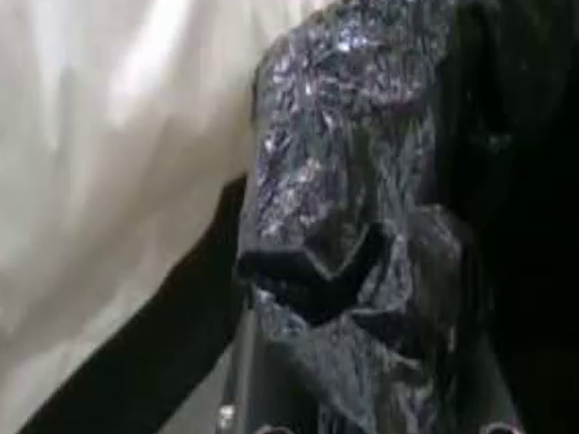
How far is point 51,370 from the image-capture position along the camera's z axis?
385mm

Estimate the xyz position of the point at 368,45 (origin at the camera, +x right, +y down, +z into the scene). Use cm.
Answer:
(1.4, -2.3, 12.4)

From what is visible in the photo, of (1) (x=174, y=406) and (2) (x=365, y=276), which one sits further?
(1) (x=174, y=406)

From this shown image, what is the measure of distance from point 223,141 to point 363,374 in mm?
414

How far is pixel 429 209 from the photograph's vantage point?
10.9 cm

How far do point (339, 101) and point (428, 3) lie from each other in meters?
0.025

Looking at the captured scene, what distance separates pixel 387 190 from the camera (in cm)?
11.0

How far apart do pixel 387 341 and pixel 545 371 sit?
0.446ft

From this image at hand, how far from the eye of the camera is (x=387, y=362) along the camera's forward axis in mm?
96

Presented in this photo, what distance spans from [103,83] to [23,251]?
8.9 centimetres

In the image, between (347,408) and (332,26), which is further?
(332,26)

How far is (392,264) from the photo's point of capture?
10.3 cm

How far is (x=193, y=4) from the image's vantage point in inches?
18.52

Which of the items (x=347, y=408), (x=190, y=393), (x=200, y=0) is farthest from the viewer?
(x=190, y=393)

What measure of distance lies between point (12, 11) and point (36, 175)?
6.4cm

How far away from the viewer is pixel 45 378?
380 millimetres

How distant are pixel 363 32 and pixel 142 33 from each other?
326 millimetres

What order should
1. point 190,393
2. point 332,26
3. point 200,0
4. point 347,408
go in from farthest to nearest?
point 190,393
point 200,0
point 332,26
point 347,408

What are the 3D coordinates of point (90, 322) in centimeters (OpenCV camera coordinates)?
(-12.4, 5.0, 41.4)

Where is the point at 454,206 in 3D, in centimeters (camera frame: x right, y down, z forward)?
(3.2, -0.1, 13.1)

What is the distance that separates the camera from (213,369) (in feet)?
1.906

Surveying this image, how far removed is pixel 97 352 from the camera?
0.448 m

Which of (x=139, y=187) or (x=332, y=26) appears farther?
(x=139, y=187)
